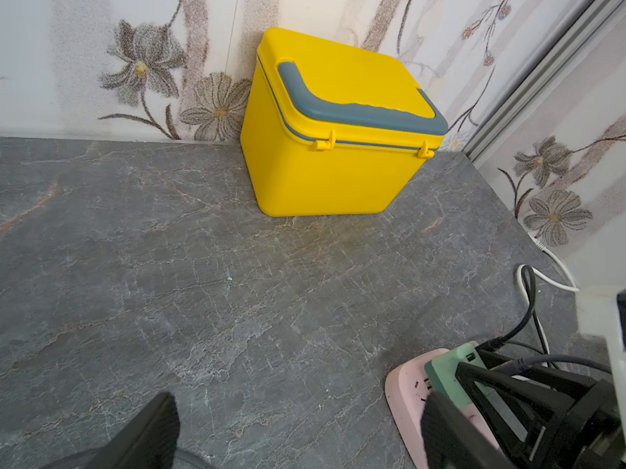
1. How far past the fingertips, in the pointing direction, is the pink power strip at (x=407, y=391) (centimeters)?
About 14.7 centimeters
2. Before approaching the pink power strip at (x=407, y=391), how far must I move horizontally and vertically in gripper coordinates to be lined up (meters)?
Right: 0.106 meters and down: 0.185 meters
